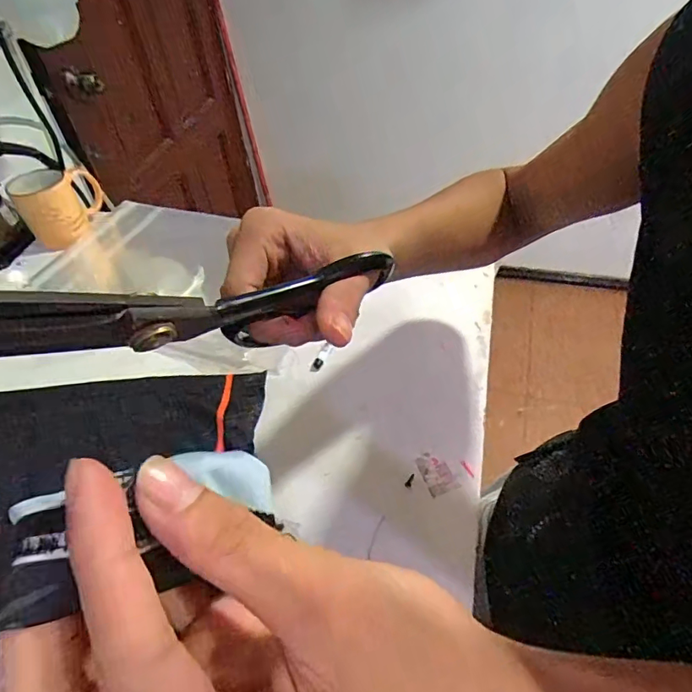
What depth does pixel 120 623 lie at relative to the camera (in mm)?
104

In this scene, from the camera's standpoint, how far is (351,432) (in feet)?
1.614

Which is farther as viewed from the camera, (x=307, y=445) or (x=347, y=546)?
(x=307, y=445)

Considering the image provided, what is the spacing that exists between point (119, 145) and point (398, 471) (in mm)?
1244

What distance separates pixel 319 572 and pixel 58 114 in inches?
52.22

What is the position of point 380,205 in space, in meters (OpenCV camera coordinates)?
(0.090, -0.363, 1.287)

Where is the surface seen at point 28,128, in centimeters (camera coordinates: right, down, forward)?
(-49.9, -34.3, 79.0)

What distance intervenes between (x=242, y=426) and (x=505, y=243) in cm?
30.5

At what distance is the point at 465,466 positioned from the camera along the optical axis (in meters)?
0.452

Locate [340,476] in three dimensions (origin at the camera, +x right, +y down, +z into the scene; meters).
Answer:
(-0.005, 0.118, 0.460)

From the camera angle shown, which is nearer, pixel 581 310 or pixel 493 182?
pixel 493 182

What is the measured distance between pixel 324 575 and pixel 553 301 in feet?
5.837

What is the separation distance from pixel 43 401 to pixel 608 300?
1.716m

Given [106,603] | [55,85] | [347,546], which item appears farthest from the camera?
[55,85]

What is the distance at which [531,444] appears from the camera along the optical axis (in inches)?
61.15

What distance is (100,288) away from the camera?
783 mm

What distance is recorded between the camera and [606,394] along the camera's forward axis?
62.62 inches

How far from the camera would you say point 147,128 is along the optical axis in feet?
4.217

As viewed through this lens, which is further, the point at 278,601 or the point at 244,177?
the point at 244,177

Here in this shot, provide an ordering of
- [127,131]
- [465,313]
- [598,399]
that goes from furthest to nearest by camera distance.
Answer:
[598,399] > [127,131] > [465,313]

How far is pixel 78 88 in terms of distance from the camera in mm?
1077

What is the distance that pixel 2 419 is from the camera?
1.769 ft

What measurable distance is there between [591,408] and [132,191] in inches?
61.70
